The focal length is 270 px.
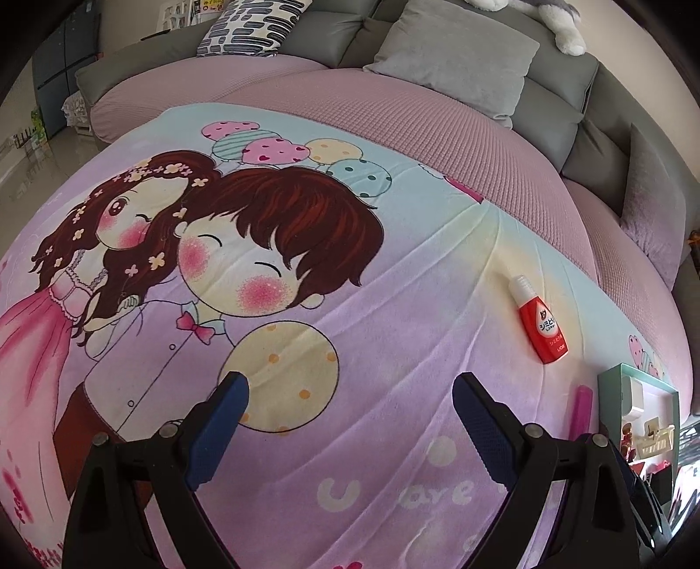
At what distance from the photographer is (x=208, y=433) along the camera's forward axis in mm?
72

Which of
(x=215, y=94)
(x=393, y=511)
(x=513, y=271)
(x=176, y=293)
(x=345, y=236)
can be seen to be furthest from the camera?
(x=215, y=94)

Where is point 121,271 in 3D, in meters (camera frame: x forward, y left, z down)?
(0.137, 0.158, -0.021)

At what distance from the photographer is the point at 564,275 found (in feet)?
0.729

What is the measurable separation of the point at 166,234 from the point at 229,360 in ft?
0.343

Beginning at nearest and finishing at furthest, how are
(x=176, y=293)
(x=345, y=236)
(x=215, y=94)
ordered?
(x=176, y=293), (x=345, y=236), (x=215, y=94)

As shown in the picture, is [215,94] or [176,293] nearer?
[176,293]

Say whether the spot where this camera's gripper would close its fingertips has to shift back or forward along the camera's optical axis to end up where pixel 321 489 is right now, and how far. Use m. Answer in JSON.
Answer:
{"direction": "back", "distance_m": 0.023}

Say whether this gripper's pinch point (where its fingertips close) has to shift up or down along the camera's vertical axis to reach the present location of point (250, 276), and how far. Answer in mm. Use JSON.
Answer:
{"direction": "up", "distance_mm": 50}

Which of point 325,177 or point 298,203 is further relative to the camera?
point 325,177

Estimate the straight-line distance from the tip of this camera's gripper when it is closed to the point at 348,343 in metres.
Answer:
0.020

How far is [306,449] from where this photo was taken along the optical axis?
4.61 inches

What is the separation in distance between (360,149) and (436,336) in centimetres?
20.8

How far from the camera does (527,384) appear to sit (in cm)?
15.4

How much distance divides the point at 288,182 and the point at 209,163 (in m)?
0.080

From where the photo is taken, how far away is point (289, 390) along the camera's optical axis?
131 mm

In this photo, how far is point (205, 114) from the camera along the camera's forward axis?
9.99 inches

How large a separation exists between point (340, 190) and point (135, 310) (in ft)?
0.576

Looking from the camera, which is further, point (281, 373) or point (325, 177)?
point (325, 177)

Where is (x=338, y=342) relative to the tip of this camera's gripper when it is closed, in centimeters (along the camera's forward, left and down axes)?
(1.6, 0.5, -1.2)

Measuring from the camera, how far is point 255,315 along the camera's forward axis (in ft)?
0.478

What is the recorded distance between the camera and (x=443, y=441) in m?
0.129

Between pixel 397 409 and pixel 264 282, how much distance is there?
0.342ft

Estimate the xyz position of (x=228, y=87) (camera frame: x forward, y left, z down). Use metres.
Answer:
(0.382, 0.250, -0.444)

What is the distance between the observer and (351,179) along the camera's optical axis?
8.52 inches

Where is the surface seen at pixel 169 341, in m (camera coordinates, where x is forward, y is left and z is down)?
(0.128, 0.103, 0.023)

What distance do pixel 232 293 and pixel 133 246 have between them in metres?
0.095
